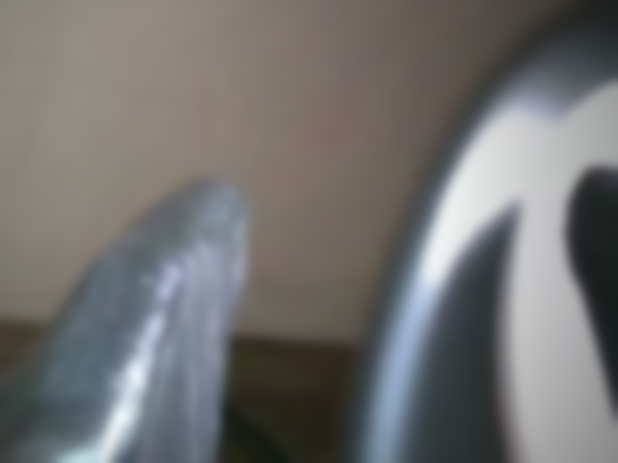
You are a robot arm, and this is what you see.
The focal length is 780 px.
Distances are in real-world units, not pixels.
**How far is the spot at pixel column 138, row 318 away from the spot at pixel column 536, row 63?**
~22.2 cm

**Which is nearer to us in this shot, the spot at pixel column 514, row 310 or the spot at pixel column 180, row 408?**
The spot at pixel column 180, row 408

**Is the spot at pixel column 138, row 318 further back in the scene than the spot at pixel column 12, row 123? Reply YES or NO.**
NO

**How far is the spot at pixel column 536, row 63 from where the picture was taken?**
~26.0 cm

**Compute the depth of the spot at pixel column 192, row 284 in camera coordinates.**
~7.5 cm

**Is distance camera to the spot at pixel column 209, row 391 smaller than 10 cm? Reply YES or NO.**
YES

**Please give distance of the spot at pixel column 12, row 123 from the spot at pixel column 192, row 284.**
~46.5 cm

